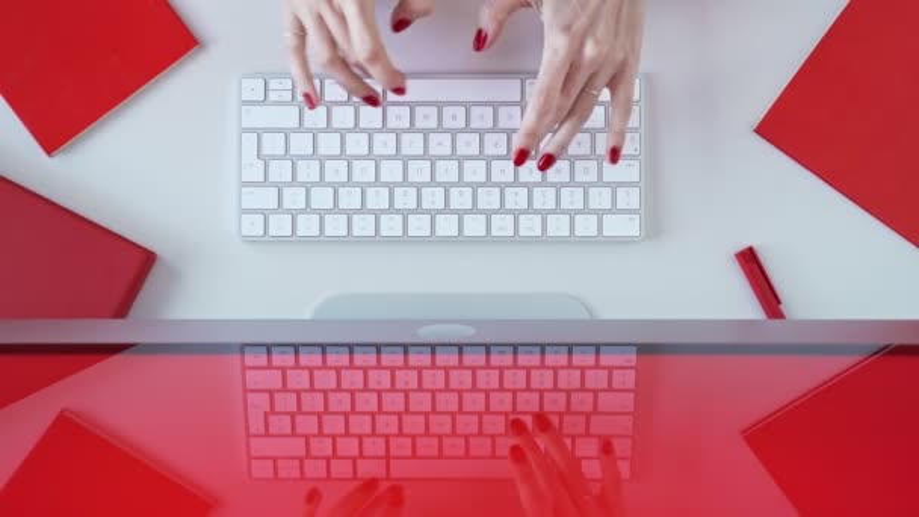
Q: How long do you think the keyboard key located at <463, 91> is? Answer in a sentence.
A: The physical length of the keyboard key located at <463, 91> comes to roughly 8.6 cm.
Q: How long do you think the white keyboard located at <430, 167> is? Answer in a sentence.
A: The physical length of the white keyboard located at <430, 167> comes to roughly 27.8 cm.
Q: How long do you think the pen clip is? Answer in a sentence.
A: The physical length of the pen clip comes to roughly 4.4 cm.
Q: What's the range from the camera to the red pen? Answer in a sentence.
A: Along the camera's viewing axis, the red pen is 80.4 cm out.
